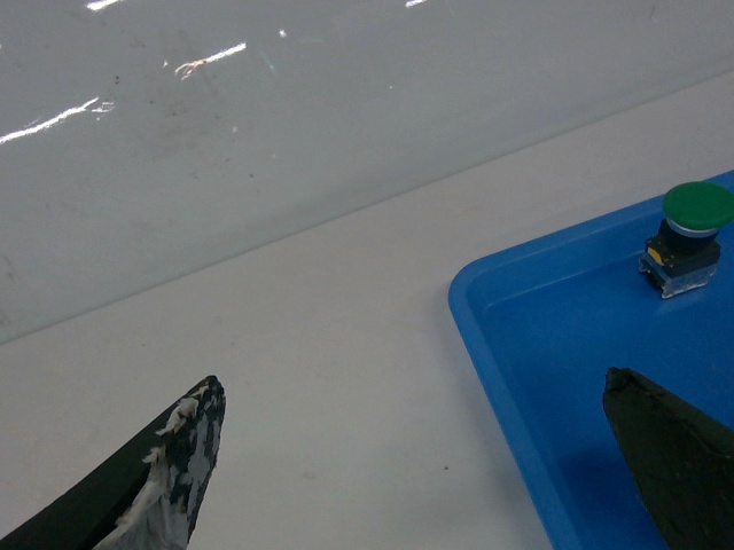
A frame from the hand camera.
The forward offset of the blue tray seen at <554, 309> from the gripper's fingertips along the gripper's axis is 21cm.
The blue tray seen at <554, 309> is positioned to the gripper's right.
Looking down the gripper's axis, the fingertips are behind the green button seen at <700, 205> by 18cm.
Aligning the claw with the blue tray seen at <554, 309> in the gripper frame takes 12cm to the right and 12cm down.
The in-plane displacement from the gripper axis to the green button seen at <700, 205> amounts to 18cm to the right and 3cm down.
